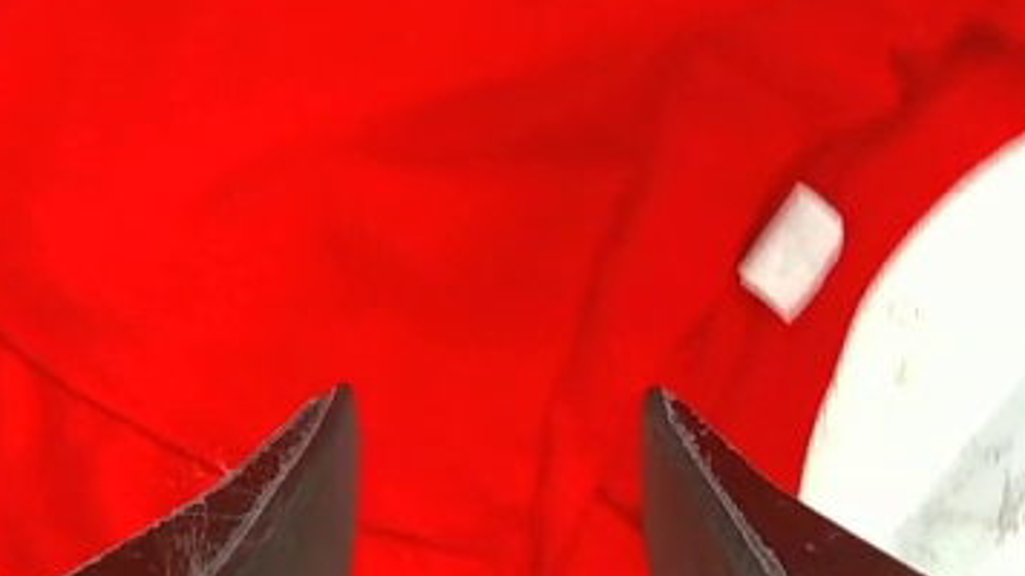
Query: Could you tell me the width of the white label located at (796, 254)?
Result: 1.9 centimetres
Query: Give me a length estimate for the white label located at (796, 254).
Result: 2.9 centimetres
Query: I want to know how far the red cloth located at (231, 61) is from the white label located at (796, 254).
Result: 13.9 centimetres
